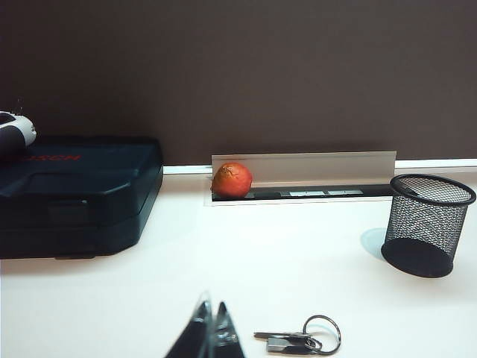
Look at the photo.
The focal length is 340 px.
Q: What's the spacing between the jaw tips and the black basket at pixel (429, 203), in meters?
A: 0.34 m
